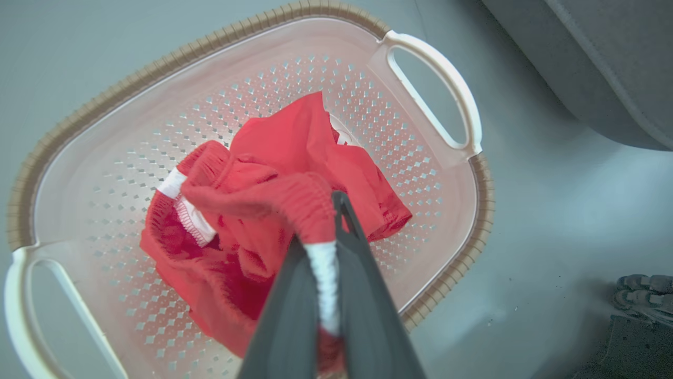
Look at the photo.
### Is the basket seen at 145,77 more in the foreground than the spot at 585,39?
Yes.

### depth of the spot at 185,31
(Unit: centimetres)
34.1 cm.

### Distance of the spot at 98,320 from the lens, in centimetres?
15.5 cm.

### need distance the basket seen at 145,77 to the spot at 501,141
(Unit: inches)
16.5 in.

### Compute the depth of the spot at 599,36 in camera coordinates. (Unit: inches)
9.8 in.

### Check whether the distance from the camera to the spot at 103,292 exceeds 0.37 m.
No.

